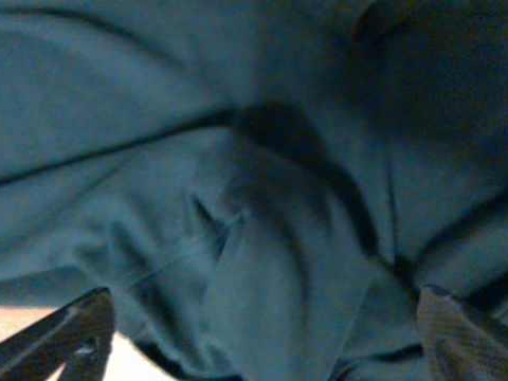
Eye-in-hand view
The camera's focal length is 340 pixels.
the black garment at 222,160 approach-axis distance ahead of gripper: 0.121m
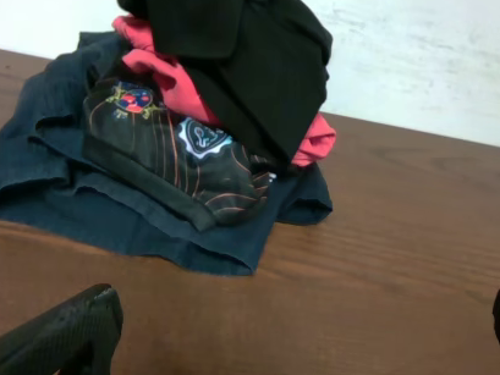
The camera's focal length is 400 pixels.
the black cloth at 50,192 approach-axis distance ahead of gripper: 0.196m
